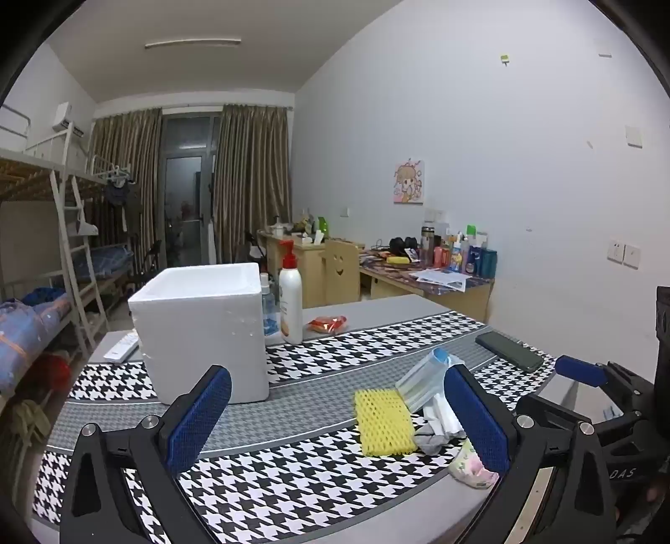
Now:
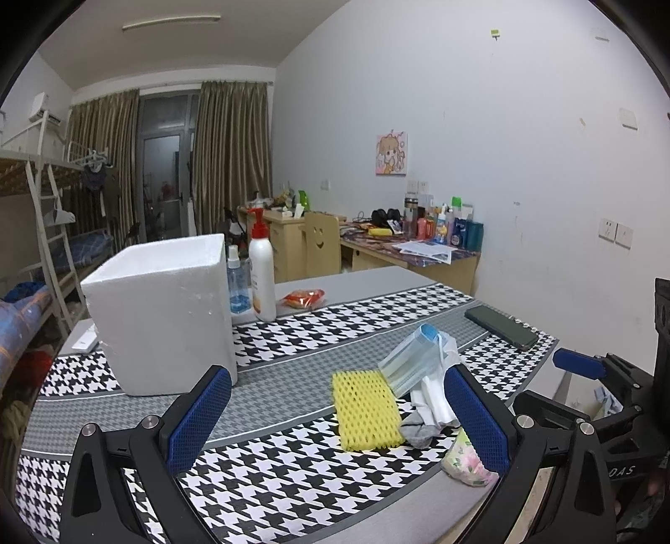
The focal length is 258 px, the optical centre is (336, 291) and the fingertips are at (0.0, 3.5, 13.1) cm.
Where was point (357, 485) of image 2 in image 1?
[375, 484]
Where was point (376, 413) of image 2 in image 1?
[393, 425]
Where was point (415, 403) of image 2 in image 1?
[427, 417]
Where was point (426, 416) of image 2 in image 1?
[437, 428]
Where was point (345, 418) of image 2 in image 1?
[365, 429]
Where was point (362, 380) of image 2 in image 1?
[381, 397]
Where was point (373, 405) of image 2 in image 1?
[391, 418]
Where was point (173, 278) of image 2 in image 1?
[217, 303]
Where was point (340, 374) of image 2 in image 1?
[362, 392]
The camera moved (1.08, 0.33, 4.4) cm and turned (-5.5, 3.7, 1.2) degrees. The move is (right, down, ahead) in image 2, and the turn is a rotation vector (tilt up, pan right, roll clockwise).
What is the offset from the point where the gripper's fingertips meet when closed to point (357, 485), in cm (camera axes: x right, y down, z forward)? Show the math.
In image 1: (375, 484)
Lens distortion: too large to triangulate
Depth ≈ 17.3 cm
Right of the camera ≈ 1.8 cm
Down from the camera ≈ 16.5 cm
From the fingertips = (right, down, depth) - fingertips = (1.8, 16.5, 17.3) - (0.0, 3.5, 13.1) = (1.8, 13.0, 4.2) cm
Between the fingers? no
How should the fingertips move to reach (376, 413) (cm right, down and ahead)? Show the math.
In image 1: (393, 425)
Lens distortion: too large to triangulate
Depth ≈ 23.9 cm
Right of the camera ≈ 4.1 cm
Down from the camera ≈ 12.4 cm
From the fingertips = (right, down, depth) - fingertips = (4.1, 12.4, 23.9) - (0.0, 3.5, 13.1) = (4.1, 8.9, 10.8) cm
Between the fingers? no
